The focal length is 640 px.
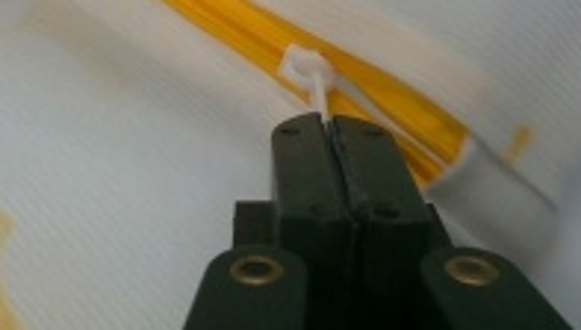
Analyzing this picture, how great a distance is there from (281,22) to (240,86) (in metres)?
0.018

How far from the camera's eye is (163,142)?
136 mm

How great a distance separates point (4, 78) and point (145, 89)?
38mm

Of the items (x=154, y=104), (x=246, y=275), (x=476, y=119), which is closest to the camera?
(x=246, y=275)

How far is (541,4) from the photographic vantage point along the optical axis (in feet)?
0.424

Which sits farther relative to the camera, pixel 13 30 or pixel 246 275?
pixel 13 30

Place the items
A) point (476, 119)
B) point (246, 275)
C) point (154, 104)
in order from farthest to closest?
point (154, 104) → point (476, 119) → point (246, 275)

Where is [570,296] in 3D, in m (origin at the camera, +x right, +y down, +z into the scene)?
(0.045, 0.021, 0.107)

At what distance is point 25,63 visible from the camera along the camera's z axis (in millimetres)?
154

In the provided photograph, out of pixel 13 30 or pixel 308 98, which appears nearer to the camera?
pixel 308 98

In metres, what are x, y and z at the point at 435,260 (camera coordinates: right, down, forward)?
(0.016, 0.011, 0.073)

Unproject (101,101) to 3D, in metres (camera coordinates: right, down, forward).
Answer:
(-0.043, -0.014, 0.144)

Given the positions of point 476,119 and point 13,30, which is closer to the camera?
point 476,119

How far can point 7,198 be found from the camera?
13.3 centimetres

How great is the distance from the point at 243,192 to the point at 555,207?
0.056 meters

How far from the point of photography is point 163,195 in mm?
129

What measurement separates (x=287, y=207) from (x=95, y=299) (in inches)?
2.21

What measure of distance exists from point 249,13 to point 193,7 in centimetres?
1.4

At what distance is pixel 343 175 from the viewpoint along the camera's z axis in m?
0.089

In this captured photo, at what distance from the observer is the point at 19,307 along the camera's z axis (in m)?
0.119

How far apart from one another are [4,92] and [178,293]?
0.233ft

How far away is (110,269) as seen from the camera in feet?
0.396

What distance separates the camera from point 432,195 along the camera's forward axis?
113 millimetres
